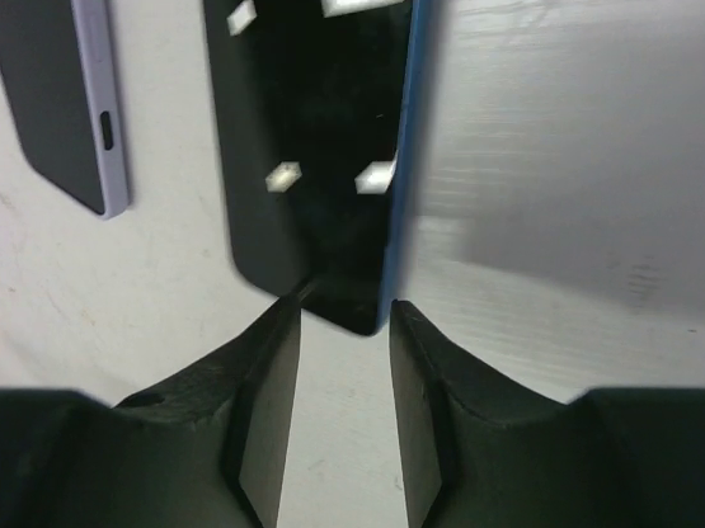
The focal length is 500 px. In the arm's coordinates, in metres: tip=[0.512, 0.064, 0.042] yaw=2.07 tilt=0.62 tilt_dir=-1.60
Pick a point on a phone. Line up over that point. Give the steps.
Phone: at (322, 29)
Where the gripper would land: (377, 273)
Gap right in the image ≈ -0.020 m
Gap up in the image ≈ 0.072 m
Image right, in the arm's axes = (cos(yaw), sin(yaw)) = (cos(2.07), sin(2.07)) = (-0.479, 0.878)
Image up, in the arm's axes = (-sin(yaw), cos(yaw)) = (-0.878, -0.479)
Move = gap right × image right + gap up × image up = -0.020 × (-0.479, 0.878) + 0.072 × (-0.878, -0.479) = (-0.054, -0.052) m
New position = tip + move = (0.512, 0.064) + (-0.054, -0.052) = (0.458, 0.012) m
Distance to move = √((-0.054)² + (-0.052)²) = 0.075 m
Lined up already (within 0.02 m)? 0.075 ≥ 0.02, so no
